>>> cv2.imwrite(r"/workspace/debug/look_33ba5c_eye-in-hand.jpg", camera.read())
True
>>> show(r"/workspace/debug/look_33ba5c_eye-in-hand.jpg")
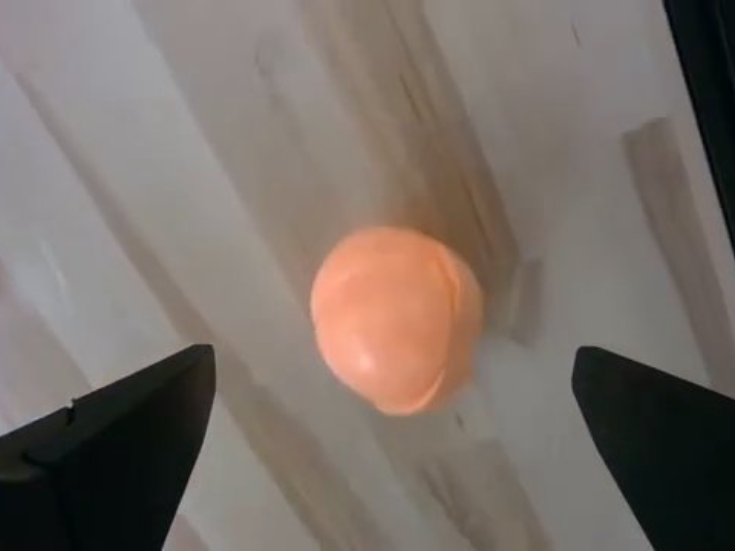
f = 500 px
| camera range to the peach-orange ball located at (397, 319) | 0.144 m. |
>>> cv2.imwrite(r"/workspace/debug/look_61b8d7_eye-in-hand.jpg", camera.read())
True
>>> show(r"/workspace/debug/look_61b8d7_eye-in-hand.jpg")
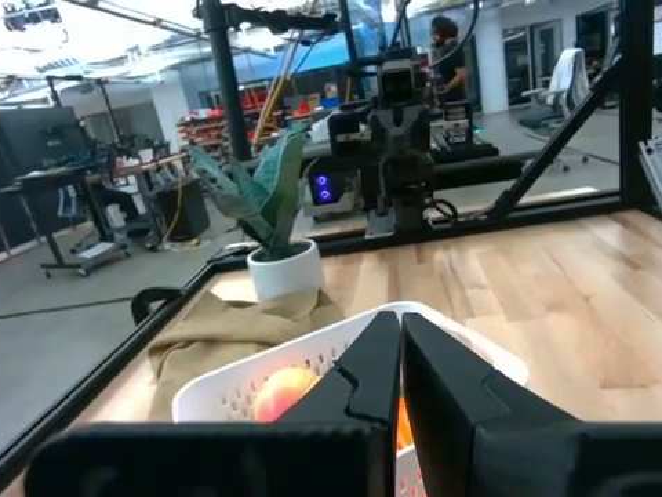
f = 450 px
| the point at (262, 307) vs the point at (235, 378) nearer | The point at (235, 378). |
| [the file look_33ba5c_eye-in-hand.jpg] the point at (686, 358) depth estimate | 0.197 m. |
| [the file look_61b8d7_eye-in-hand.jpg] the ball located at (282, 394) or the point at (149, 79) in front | The ball located at (282, 394). |
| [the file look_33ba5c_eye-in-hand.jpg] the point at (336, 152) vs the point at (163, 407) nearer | The point at (163, 407). |
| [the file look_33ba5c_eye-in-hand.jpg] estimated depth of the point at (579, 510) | 0.216 m. |
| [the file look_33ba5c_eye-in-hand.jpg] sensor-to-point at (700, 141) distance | 0.175 m. |
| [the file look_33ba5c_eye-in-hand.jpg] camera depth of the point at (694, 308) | 0.191 m. |
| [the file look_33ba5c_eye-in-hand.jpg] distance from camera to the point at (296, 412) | 0.201 m. |
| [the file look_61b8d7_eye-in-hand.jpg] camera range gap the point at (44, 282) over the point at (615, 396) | 3.268 m. |
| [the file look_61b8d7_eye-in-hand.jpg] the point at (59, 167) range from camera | 3.565 m. |
